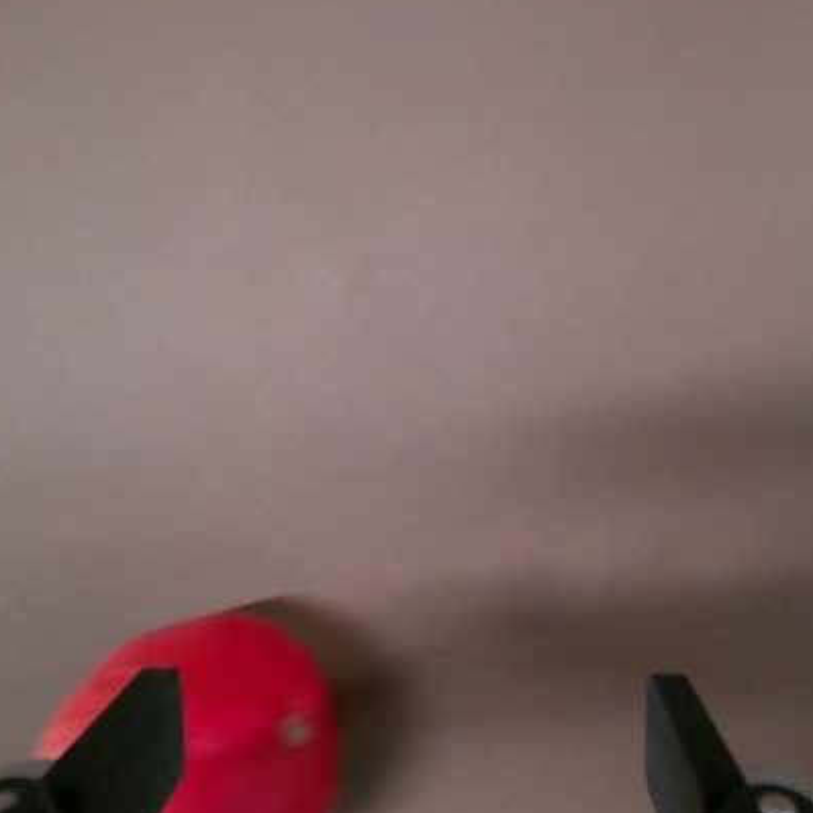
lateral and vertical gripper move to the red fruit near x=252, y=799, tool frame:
left 4 cm and down 4 cm
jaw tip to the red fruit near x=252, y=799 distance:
6 cm
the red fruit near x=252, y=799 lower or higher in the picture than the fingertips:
lower
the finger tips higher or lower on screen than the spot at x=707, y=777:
higher
